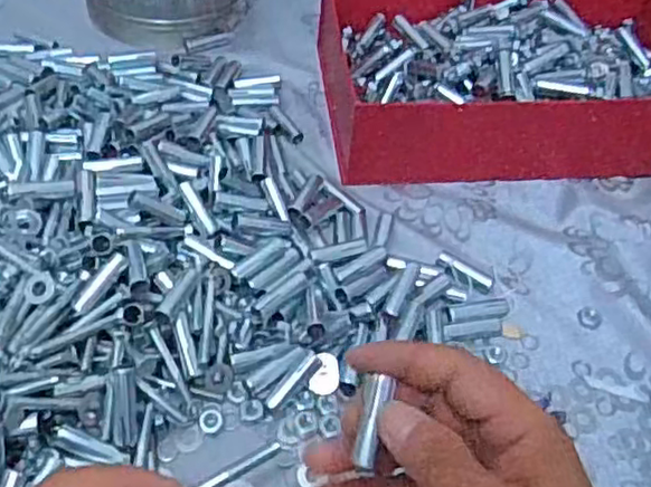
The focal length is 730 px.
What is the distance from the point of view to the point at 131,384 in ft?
1.280

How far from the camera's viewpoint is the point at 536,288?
493mm

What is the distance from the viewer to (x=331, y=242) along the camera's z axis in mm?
493

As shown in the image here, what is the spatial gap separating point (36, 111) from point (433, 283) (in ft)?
1.013

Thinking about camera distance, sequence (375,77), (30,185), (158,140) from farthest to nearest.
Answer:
1. (375,77)
2. (158,140)
3. (30,185)

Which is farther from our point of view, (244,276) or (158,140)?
(158,140)

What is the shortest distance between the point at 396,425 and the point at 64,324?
199 millimetres

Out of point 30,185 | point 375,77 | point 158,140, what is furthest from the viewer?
point 375,77

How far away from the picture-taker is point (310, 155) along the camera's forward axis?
1.824 ft

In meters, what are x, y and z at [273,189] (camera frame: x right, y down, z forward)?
(-0.036, -0.038, 0.505)

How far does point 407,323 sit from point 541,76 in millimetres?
240

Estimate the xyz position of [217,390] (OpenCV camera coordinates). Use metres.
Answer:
(-0.061, 0.081, 0.420)

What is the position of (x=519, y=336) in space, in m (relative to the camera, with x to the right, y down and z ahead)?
(0.122, 0.057, 0.467)

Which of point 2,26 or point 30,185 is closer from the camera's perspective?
point 30,185

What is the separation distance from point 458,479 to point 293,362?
0.157 metres

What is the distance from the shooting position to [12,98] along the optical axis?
534 mm

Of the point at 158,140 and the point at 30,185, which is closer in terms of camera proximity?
the point at 30,185

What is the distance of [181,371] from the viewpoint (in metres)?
0.414

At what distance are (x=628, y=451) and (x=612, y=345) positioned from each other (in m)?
0.069

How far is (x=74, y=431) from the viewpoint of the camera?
1.267 feet

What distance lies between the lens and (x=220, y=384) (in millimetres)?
420

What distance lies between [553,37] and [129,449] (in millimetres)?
439

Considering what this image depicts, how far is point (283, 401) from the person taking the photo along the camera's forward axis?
0.417 m
